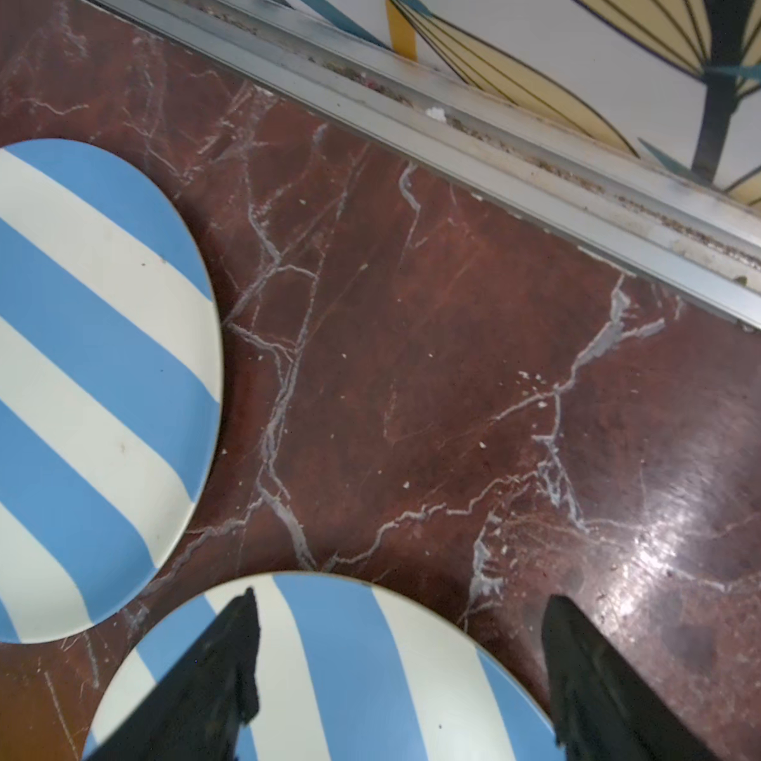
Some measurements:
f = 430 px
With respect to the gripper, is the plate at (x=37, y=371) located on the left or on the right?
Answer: left
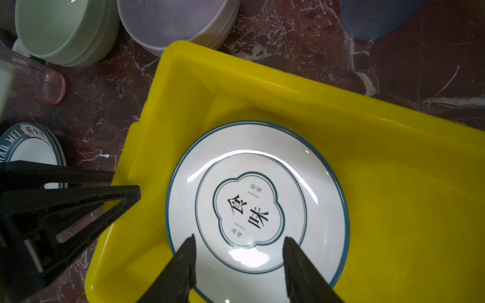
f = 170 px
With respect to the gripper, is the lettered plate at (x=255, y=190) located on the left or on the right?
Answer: right
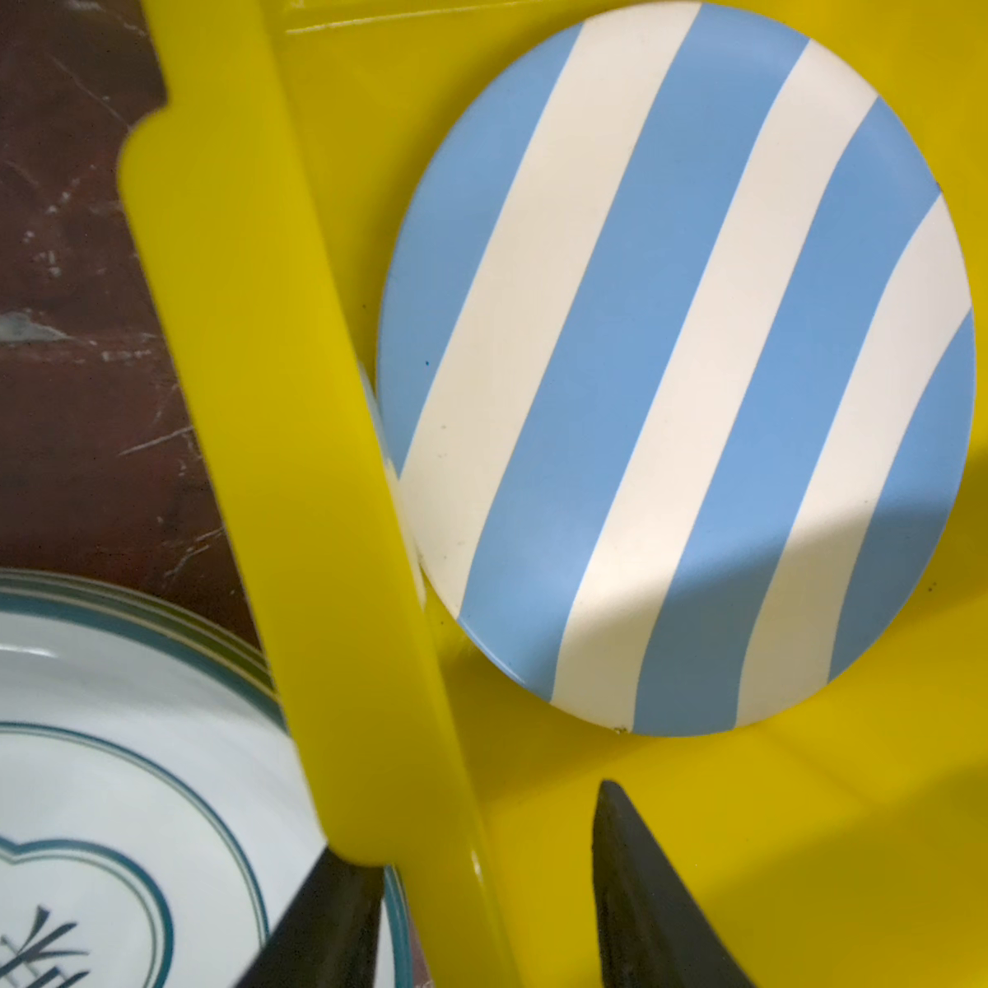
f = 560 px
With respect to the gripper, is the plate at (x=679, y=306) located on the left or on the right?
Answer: right
